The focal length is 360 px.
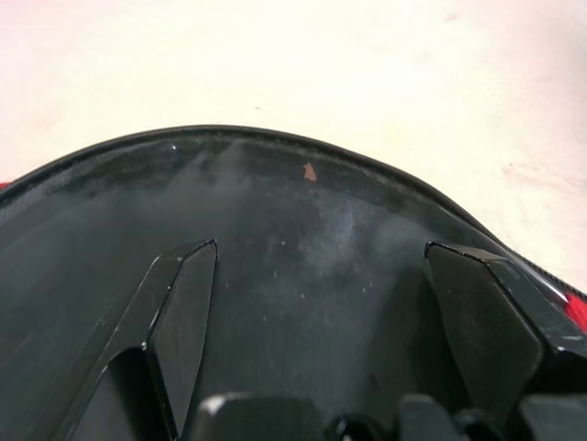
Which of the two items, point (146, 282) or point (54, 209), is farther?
point (54, 209)

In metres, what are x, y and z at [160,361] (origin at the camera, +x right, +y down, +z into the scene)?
(-0.022, 0.023, 0.060)

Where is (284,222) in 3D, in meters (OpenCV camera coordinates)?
(-0.003, 0.000, 0.120)

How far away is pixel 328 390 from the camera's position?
8.8cm

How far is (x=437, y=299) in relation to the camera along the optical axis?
95 millimetres

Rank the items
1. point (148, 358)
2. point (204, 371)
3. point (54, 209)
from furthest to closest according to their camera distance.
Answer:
point (54, 209) > point (204, 371) > point (148, 358)

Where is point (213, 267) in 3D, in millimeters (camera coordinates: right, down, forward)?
(-23, 13, 102)

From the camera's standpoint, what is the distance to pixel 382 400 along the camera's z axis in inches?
3.40

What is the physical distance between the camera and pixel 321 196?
12.6 centimetres

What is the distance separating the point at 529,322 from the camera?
61mm

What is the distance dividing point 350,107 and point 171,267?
128mm

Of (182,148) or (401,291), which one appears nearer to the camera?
(401,291)

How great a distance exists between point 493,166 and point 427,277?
0.243 feet

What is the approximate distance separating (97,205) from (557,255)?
159 millimetres

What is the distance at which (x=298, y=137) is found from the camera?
0.451ft

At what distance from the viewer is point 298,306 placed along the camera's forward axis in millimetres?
102

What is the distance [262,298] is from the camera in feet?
0.336

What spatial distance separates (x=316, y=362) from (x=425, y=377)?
2.7 centimetres

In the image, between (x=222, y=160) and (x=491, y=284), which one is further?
(x=222, y=160)

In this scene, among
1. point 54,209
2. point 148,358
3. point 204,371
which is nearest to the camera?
point 148,358

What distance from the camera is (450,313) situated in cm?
8.7

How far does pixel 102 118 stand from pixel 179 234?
88 millimetres

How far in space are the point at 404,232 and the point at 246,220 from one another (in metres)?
0.052
